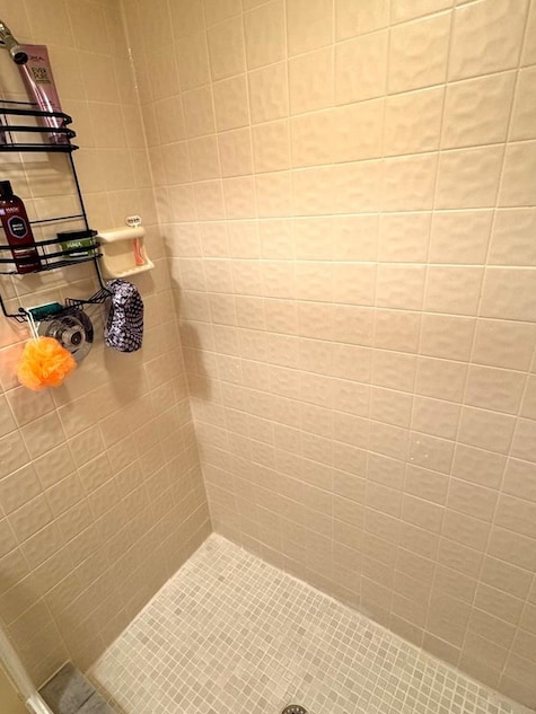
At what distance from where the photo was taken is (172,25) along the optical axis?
1031 mm

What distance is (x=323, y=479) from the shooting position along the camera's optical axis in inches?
52.9

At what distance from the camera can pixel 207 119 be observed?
1.08 meters

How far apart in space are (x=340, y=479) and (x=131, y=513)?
76 cm

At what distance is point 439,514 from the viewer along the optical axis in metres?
1.15

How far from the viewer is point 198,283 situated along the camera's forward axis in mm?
1315

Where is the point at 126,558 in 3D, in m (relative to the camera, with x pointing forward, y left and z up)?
(1.40, 0.53, -0.76)

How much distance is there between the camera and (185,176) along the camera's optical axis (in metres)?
1.18

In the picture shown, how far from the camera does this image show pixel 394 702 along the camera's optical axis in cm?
124

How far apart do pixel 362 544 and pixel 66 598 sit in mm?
999

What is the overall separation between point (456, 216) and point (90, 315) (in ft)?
3.17

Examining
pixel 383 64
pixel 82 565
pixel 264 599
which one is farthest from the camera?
pixel 264 599

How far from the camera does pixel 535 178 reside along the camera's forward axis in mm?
780

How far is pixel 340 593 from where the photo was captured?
1511mm

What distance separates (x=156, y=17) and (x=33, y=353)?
0.96 meters

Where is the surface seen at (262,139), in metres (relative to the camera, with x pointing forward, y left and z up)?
(1.01, 0.02, 0.56)

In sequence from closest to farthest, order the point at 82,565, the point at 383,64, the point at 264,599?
the point at 383,64 < the point at 82,565 < the point at 264,599

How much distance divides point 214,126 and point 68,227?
488mm

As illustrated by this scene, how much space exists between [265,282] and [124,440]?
722 mm

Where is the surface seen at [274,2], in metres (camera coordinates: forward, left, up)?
(0.89, -0.01, 0.79)

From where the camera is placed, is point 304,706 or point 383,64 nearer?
point 383,64

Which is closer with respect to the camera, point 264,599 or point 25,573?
point 25,573
